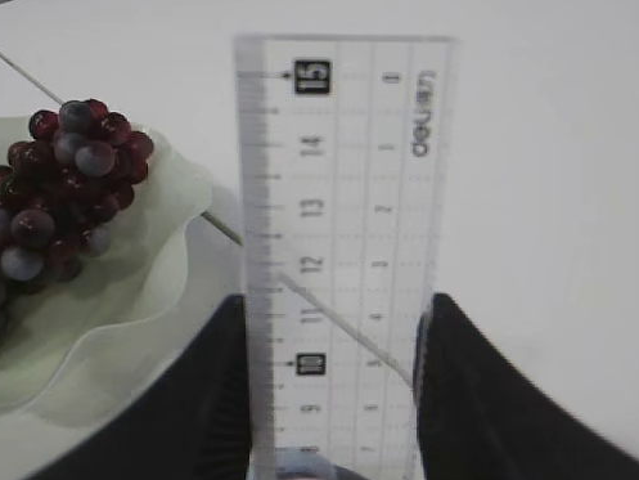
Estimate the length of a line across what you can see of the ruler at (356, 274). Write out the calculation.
Real size ≈ 3.0 cm
Opposite edges: (244, 274), (432, 274)
Size in the image = 432 - 244 = 188 px
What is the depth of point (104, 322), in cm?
34.1
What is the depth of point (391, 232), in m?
0.097
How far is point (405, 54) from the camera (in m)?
0.085
